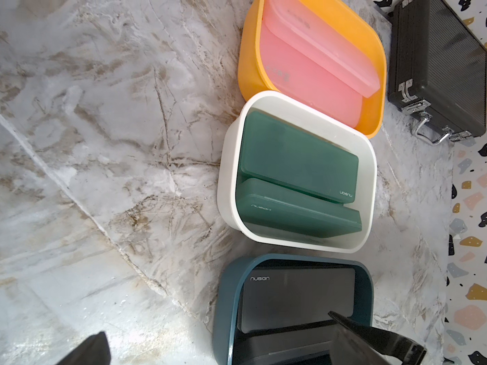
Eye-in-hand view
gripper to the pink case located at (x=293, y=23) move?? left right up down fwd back Right: 8.9 cm, up: 15.5 cm and forward: 28.5 cm
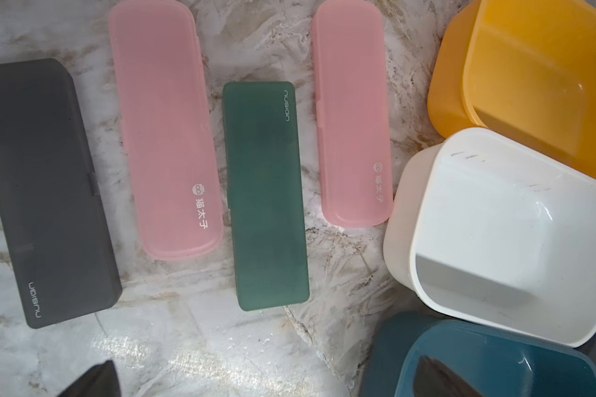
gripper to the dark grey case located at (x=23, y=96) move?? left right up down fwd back Left: 19.0 cm, up: 4.9 cm and forward: 18.8 cm
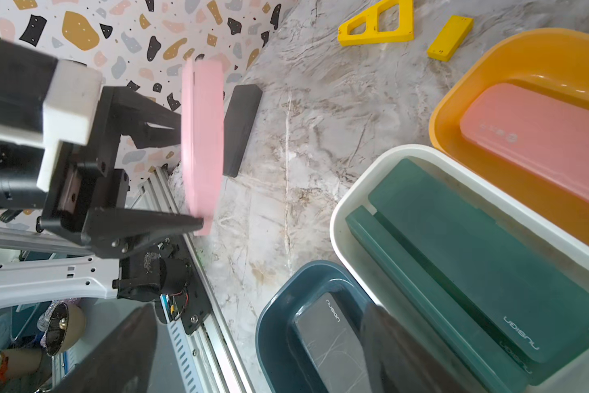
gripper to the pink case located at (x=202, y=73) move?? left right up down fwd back Left: 3.5 cm, up: 6.2 cm and forward: 10.1 cm
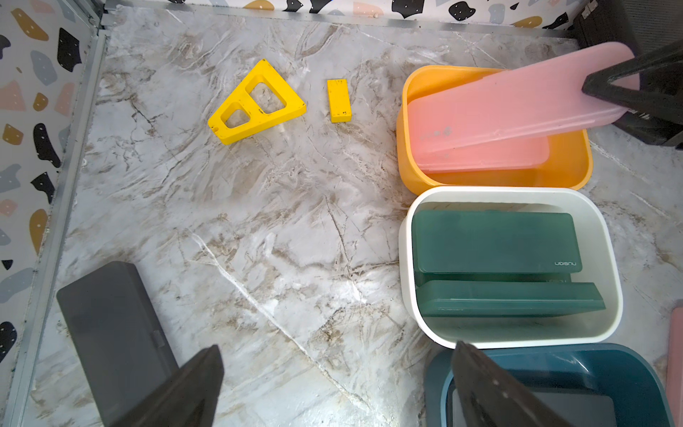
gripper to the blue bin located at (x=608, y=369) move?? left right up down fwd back Right: 32.3 cm, down: 18.7 cm and forward: 11.7 cm
